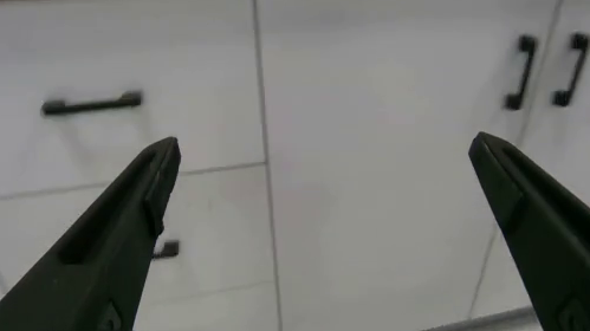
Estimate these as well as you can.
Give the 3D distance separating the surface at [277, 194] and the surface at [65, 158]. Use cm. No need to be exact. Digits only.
27

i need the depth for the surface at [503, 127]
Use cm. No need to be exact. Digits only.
57

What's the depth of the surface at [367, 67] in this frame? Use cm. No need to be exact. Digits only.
48

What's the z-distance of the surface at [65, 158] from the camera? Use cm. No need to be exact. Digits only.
47

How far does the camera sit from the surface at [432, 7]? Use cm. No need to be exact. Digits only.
46

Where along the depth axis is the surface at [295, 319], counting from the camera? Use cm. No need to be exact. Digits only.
67

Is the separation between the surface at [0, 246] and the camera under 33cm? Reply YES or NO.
NO

